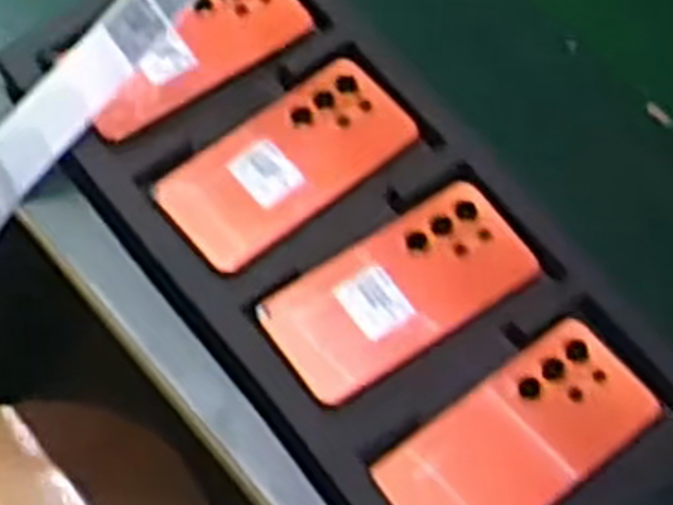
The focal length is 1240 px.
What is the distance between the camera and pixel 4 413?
1.014 m

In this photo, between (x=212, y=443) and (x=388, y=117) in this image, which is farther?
(x=388, y=117)

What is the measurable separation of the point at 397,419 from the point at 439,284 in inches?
3.82

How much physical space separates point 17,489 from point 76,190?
30.4 cm

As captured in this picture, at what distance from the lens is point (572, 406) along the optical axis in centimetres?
78.1

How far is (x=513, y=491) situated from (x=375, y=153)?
23.4cm

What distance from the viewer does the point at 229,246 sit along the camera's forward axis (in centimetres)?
79.6

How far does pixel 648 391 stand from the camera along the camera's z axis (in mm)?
790

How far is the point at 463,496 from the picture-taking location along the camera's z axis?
0.763 m

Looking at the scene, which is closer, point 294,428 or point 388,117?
point 294,428

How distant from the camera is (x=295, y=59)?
0.854m

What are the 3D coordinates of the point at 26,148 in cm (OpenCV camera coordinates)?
(-20.2, -6.9, 79.9)

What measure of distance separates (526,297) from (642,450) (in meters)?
0.122

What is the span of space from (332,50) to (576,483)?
328mm

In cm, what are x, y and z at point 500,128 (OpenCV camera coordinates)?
(14.0, -10.8, 112.1)

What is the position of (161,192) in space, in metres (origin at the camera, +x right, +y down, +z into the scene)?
(-0.115, -0.040, 0.810)

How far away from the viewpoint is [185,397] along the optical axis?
77.5 cm

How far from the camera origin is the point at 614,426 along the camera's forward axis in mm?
791

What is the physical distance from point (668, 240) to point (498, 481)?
0.622ft

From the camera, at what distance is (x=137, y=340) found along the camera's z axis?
0.790 m
